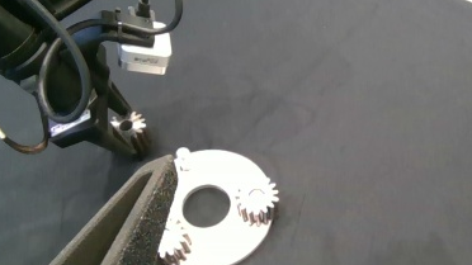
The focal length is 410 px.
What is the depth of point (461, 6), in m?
0.605
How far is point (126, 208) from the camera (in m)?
0.102
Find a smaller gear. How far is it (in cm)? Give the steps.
Position in the image: (177, 242)
Endpoints: (169, 263), (182, 225)
Size in the image = √((182 − 169)² + (263 − 225)²) = 40 px
Actual size ≈ 3.8 cm
Distance = focal length × actual size ÷ size in the image = 410 × 3.8 ÷ 40 = 39.0 cm
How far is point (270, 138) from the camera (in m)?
0.476
